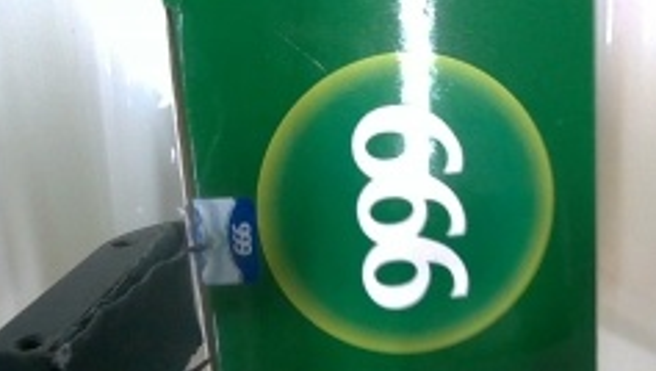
Question: Estimate the distance between the camera and the spot at pixel <67, 103>. I need it in cm.
Answer: around 18.0cm

Question: What is the direct line distance between the spot at pixel <95, 325> and the spot at pixel <59, 247> (cm)?
Answer: around 12.4cm

Question: More than 10cm between the camera and the spot at pixel <142, 189>? Return a boolean.
Answer: true

Question: For this photo, is the spot at pixel <15, 120> or the spot at pixel <95, 325> closer to the camera?
Answer: the spot at pixel <95, 325>

Question: Checking: how far is the spot at pixel <67, 103> from the spot at pixel <15, 120> (cm)?
Answer: around 1.5cm

Question: Camera distance of the spot at pixel <101, 197> (cm)?
Answer: around 18.4cm

